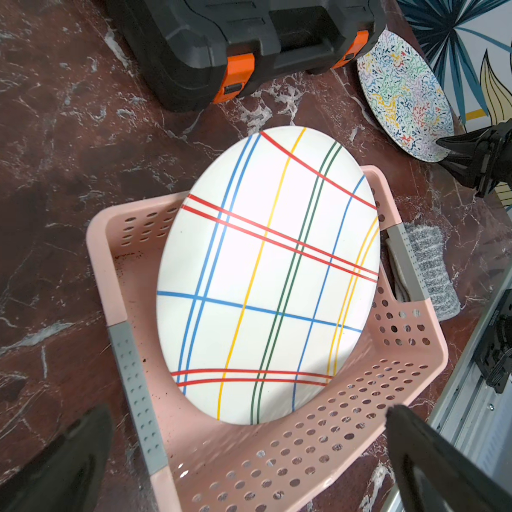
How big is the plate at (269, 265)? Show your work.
Physical size ≈ 24.5 cm
Edge pixels: (230, 423), (305, 128)
Apparent size = √((305 - 230)² + (423 - 128)²) = 304 px
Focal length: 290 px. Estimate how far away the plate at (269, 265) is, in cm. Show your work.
Distance = focal length × physical size / apparent size = 290 × 24.5 / 304 = 23.4 cm
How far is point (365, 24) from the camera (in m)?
0.386
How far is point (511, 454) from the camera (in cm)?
44.2
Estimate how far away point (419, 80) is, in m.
0.563
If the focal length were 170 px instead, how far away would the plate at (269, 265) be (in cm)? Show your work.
Distance = focal length × physical size / apparent size = 170 × 24.5 / 304 = 13.7 cm
